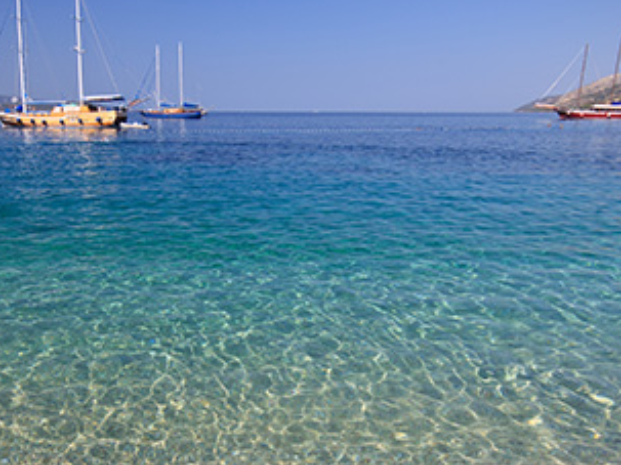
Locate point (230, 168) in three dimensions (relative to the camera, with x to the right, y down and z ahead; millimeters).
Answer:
(-5020, -3842, 37012)

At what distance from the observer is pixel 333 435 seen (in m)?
6.01

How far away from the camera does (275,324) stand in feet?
30.1

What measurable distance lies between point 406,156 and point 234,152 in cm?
1433

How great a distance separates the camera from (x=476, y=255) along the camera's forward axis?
46.6ft

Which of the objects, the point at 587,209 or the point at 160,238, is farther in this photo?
the point at 587,209

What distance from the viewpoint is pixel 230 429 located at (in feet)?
19.9

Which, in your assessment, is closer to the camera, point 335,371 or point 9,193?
point 335,371

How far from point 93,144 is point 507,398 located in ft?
195

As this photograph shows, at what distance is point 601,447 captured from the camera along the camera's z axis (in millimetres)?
5908

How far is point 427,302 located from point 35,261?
855cm

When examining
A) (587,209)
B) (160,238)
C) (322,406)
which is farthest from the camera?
(587,209)

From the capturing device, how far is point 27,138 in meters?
69.5

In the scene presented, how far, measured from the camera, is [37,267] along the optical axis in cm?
1238

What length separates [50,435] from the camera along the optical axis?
5774 millimetres

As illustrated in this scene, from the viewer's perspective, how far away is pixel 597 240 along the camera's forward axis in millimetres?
16025

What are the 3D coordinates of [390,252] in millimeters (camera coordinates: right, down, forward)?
(1871, 522, 14432)

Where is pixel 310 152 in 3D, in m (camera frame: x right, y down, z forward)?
(-0.15, -6.67, 51.69)

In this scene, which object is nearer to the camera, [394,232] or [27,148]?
[394,232]

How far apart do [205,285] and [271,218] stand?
321 inches

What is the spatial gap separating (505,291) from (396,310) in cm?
244

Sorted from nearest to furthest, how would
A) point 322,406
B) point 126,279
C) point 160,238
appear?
point 322,406
point 126,279
point 160,238

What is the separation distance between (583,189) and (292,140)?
47.3 metres
